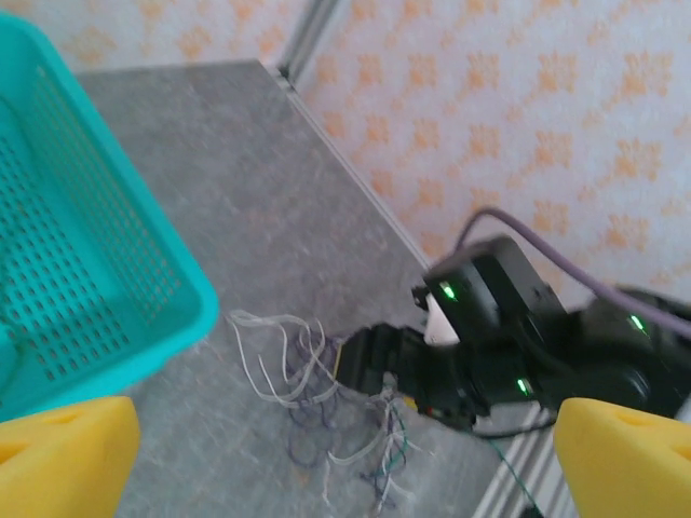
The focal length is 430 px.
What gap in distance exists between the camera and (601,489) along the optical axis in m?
0.079

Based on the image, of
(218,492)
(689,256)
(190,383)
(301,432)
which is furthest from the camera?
(689,256)

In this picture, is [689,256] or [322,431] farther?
[689,256]

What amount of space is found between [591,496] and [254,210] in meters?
0.498

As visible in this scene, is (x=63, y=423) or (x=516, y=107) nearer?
(x=63, y=423)

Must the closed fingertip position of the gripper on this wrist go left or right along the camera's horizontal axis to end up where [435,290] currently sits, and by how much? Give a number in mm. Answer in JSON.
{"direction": "right", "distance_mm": 68}

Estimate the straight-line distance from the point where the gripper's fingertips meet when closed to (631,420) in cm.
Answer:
5.5

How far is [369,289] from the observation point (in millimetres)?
574

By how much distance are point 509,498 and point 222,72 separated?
0.708m

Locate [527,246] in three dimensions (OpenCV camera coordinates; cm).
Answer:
(27.8, -2.0, 62.9)

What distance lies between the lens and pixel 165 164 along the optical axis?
51.1 centimetres

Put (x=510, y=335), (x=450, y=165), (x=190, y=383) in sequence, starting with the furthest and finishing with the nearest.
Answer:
(x=450, y=165)
(x=190, y=383)
(x=510, y=335)

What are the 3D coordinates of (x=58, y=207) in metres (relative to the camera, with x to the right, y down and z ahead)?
(-0.278, -0.052, 0.416)

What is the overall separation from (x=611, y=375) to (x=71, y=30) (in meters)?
0.604

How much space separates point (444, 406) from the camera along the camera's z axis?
355 millimetres

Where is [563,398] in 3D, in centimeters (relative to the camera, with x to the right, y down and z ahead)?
(13.9, 8.7, 26.3)

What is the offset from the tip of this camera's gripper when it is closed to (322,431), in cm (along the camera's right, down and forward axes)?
(-2.0, 14.4, 34.8)

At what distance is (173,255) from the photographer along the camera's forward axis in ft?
1.126

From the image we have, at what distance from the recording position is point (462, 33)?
0.575 metres

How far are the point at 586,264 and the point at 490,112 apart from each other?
0.250 meters

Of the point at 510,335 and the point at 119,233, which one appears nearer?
the point at 510,335

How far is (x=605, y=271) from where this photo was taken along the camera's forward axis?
1.878 feet

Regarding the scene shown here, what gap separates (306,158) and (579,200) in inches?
15.19

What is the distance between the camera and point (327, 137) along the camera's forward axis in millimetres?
771

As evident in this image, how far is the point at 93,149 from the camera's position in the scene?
1.212 feet

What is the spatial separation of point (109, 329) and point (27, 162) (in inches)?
7.73

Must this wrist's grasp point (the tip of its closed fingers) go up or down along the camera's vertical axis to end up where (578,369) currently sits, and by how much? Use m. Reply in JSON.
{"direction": "down", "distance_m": 0.032}
